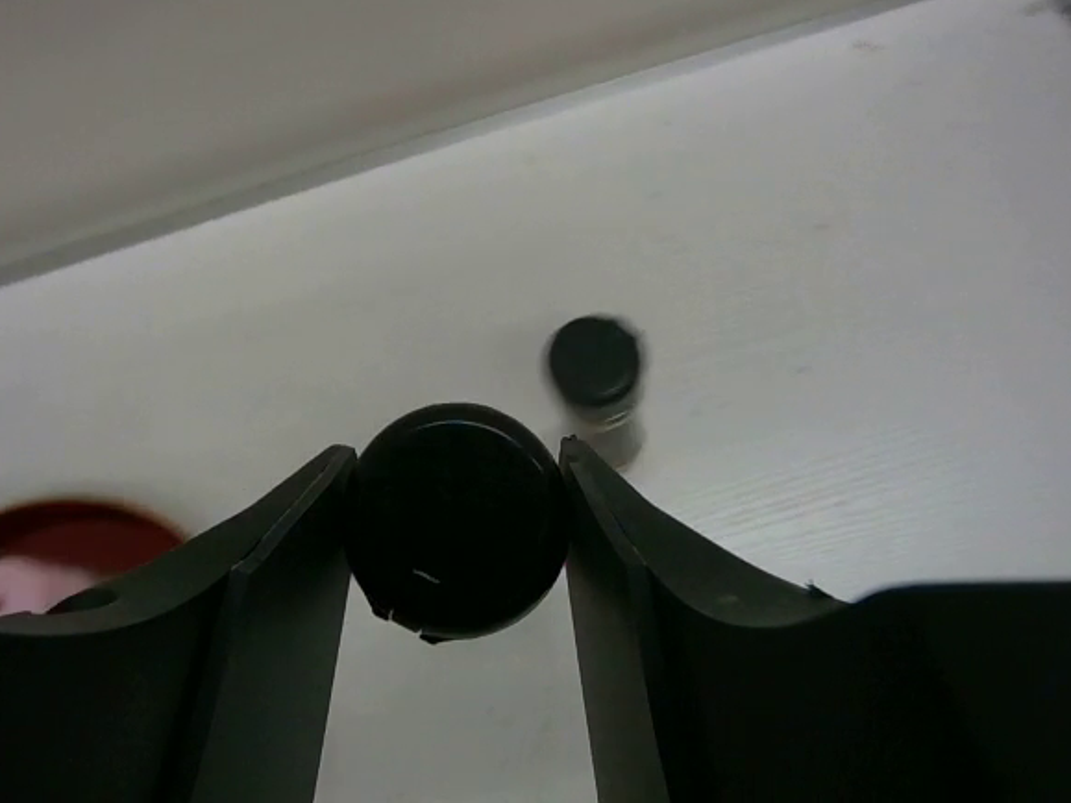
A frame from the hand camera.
Input: depth of the black-capped bottle near x=455, y=520
Reply in plain English. If something is missing from the image, reply "n/a".
Output: It's about 12.8 cm away.
